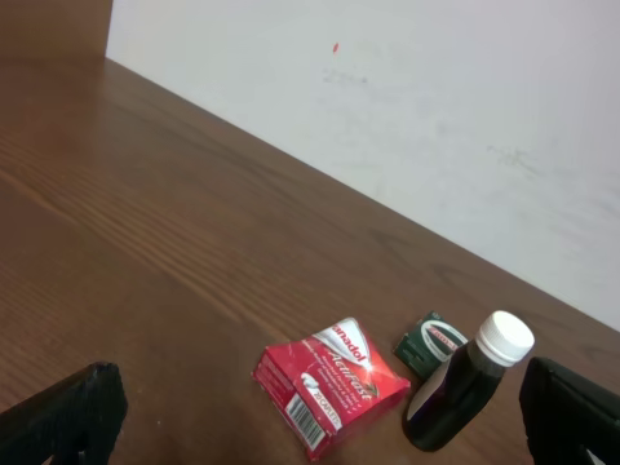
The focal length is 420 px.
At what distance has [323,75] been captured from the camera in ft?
1.938

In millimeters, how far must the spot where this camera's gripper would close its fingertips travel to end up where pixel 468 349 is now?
211

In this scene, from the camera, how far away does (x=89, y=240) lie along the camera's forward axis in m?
0.345

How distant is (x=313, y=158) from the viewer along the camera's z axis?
64.7 centimetres

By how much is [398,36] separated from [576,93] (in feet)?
0.736

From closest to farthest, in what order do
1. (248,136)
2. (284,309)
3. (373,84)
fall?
(284,309) → (373,84) → (248,136)

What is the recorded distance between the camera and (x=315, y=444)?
0.832 ft

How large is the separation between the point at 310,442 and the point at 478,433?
159mm

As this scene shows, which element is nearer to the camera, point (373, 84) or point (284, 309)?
point (284, 309)

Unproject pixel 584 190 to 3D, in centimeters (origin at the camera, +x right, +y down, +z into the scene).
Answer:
(34.8, -5.3, 52.5)

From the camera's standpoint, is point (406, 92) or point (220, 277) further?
point (406, 92)

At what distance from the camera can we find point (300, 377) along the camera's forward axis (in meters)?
0.267

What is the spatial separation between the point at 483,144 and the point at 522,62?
10.4cm

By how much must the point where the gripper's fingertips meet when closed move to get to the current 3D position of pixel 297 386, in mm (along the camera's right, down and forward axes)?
(-7, 63, 167)

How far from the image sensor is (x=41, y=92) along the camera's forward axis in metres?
0.525

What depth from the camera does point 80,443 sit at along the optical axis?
0.081 m

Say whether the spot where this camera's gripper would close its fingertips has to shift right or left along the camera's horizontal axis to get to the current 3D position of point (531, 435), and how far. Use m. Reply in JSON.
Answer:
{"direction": "right", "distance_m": 0.050}

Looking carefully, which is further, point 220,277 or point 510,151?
point 510,151

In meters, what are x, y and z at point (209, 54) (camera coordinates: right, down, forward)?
(-0.153, -0.272, 0.642)

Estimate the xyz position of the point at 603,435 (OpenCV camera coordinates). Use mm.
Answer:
(49, 34, 68)

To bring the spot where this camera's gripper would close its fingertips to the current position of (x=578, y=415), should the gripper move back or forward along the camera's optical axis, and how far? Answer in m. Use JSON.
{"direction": "back", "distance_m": 0.020}

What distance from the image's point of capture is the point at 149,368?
0.271 meters

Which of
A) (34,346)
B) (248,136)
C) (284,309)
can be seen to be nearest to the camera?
(34,346)

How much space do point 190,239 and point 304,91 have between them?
0.319 meters

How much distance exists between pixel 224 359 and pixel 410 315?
0.681 ft

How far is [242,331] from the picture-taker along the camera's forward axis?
1.074 feet

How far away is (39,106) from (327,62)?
1.201 ft
